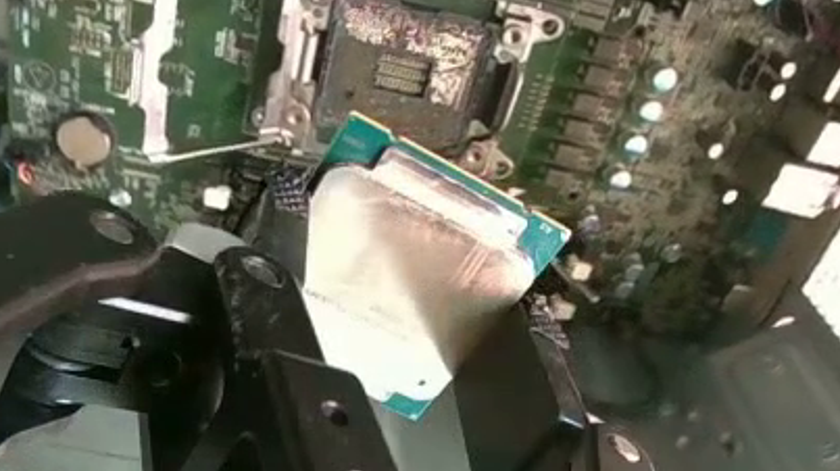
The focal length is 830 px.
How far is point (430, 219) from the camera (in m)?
0.140
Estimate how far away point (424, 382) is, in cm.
16.1
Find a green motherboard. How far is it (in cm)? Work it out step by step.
Position in the image: (578, 11)
Edges: (11, 81), (801, 81)
Apparent span = 801 - 11 = 790 px
Actual span: about 29.1 cm
Distance = focal length * actual span / apparent span = 830 * 29.1 / 790 = 30.6 cm
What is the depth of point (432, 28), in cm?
29.0
